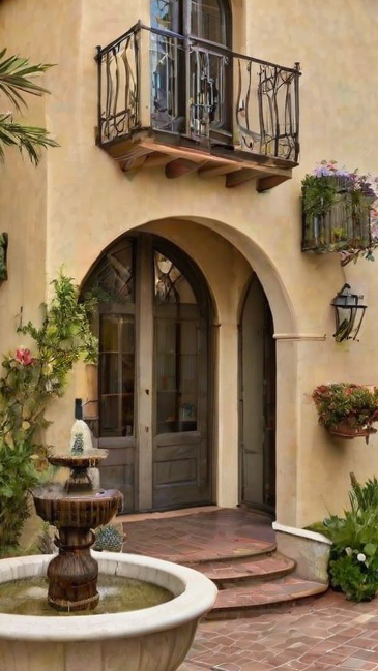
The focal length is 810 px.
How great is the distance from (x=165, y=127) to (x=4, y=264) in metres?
2.32

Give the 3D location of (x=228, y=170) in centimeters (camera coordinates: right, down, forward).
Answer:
(42, -179, 869)

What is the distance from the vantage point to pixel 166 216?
28.4 ft

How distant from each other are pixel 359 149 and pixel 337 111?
607mm

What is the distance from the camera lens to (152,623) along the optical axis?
15.9 feet

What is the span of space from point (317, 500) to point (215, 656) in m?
3.11

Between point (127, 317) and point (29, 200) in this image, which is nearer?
point (29, 200)

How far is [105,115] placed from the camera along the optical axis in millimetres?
8103

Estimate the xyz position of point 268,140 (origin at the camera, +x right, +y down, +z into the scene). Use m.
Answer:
(0.92, -2.27, 9.34)

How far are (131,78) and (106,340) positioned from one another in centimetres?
347

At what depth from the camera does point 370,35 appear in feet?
34.7

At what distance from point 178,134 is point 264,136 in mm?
1580

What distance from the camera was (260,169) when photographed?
8.81 metres

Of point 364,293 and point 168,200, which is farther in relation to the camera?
point 364,293

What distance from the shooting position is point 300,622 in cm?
792

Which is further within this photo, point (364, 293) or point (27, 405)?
point (364, 293)

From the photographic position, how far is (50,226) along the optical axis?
779 centimetres

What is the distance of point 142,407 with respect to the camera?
10.5 metres

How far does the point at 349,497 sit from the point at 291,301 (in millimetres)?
2534

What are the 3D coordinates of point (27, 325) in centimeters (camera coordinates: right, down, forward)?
(-162, -10, 806)

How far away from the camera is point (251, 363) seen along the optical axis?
11226 mm
